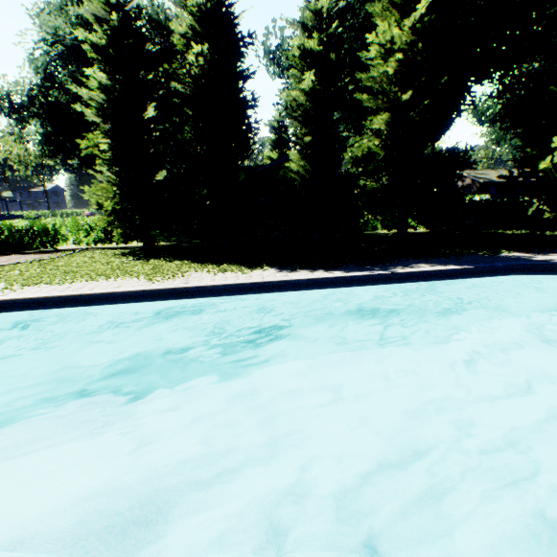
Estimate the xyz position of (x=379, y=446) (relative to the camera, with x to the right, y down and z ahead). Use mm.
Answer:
(1963, 3267, 6040)

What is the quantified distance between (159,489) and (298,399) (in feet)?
11.4

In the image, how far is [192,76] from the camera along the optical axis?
13.7 meters

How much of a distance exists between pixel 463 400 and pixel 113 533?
729 cm

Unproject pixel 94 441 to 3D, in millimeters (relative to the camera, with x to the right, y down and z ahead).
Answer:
(-4094, 3622, 6822)

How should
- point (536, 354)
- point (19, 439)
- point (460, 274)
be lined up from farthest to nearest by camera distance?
1. point (460, 274)
2. point (536, 354)
3. point (19, 439)

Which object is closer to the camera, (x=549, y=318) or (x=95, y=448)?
(x=95, y=448)

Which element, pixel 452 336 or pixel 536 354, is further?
pixel 452 336

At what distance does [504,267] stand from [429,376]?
4.96 m

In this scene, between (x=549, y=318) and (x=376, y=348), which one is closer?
(x=376, y=348)

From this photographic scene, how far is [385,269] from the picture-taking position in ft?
33.0

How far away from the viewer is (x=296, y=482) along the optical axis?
5.42 metres

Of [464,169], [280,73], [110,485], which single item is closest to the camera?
[110,485]

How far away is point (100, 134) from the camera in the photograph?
14.7 metres

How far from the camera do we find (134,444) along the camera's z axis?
261 inches

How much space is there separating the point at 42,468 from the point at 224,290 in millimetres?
5472

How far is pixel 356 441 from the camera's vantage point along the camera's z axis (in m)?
6.20

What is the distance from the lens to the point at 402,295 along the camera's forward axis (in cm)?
983

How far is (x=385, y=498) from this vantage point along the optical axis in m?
5.01

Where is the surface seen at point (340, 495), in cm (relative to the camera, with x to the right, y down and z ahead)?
(103, 358, 513)

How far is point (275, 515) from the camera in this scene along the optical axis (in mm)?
4898

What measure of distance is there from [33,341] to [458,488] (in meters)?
10.5

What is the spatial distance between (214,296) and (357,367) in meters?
4.58
